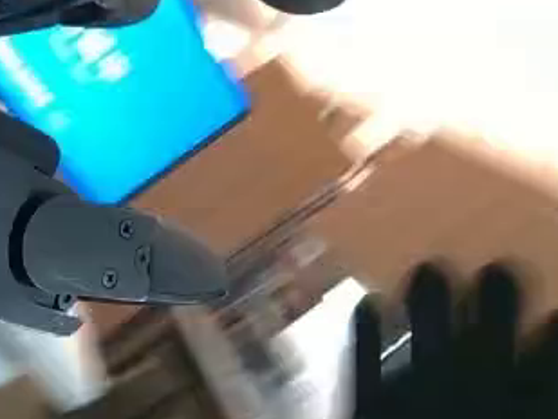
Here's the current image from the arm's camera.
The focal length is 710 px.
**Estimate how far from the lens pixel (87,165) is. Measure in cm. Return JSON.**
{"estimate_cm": 108}

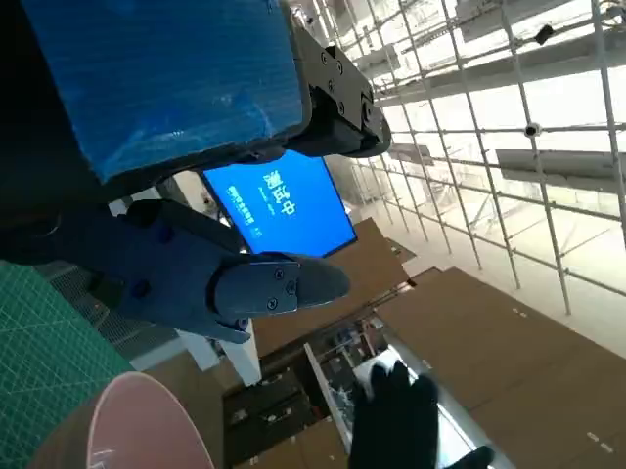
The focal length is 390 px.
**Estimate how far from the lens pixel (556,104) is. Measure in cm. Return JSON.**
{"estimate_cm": 266}

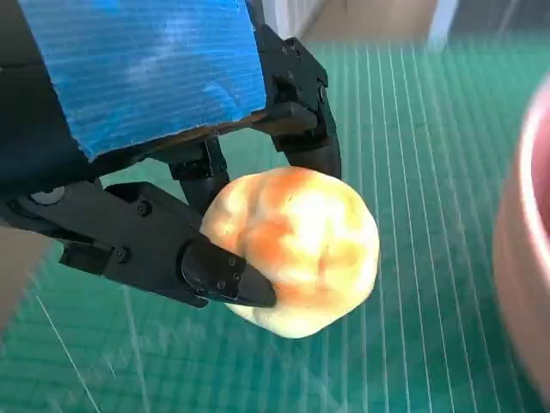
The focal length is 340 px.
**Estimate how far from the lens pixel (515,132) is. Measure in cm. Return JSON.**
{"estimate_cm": 26}

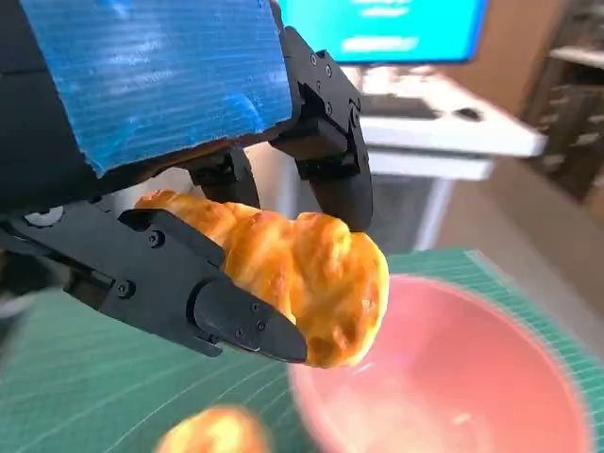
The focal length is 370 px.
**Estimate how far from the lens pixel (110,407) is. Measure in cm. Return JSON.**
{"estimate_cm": 31}

